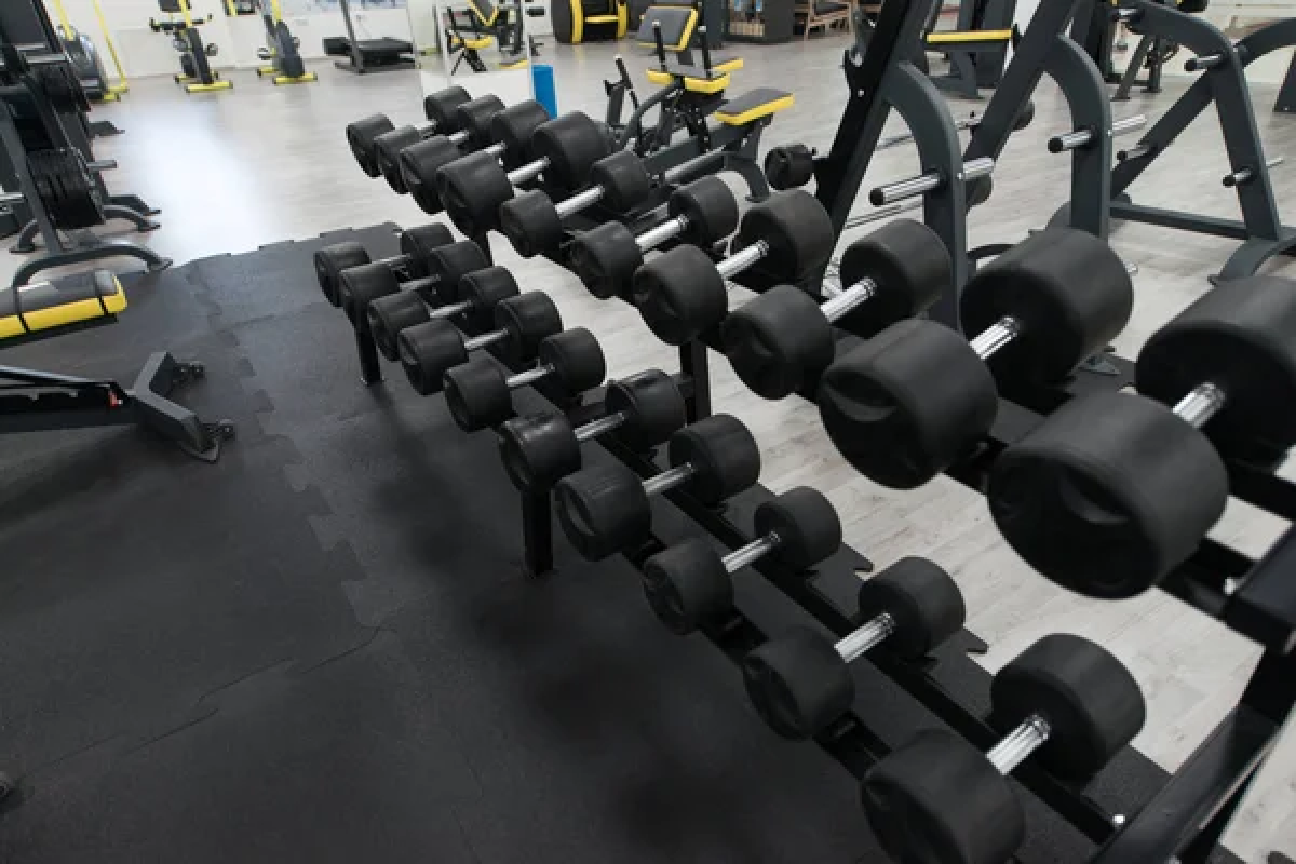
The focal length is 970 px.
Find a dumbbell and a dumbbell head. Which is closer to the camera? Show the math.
Dumbbell: at (955, 376), depth ~ 85.9 cm
Dumbbell head: at (1109, 493), depth ~ 75.5 cm
Comparison: 75.5 < 85.9
Answer: dumbbell head
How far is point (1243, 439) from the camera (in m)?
0.839
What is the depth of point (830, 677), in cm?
102.9
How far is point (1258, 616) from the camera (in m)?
0.786
